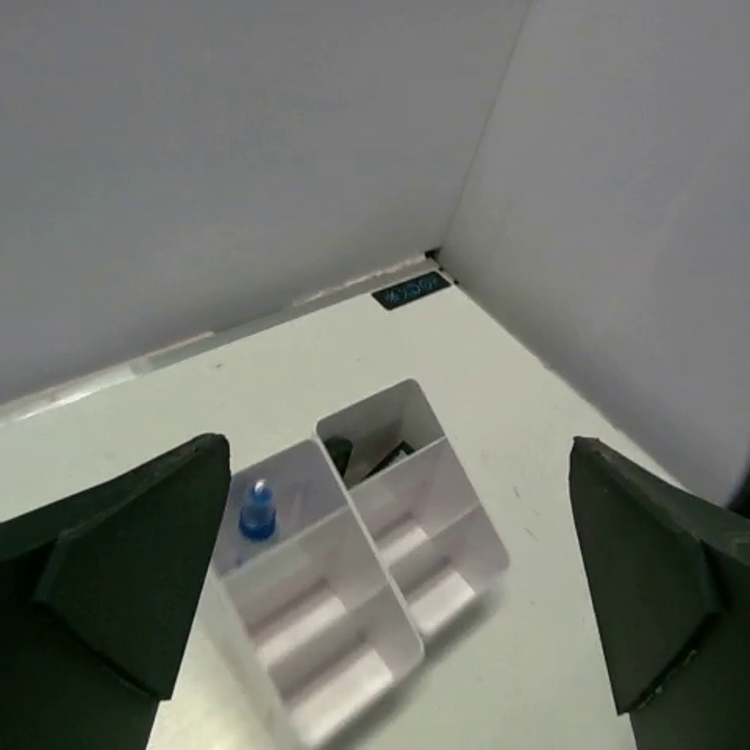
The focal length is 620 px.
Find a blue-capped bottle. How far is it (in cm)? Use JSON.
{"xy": [258, 514], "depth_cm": 37.0}
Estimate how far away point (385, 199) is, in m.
0.685
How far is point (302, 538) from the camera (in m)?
0.380
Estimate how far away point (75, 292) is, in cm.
49.2
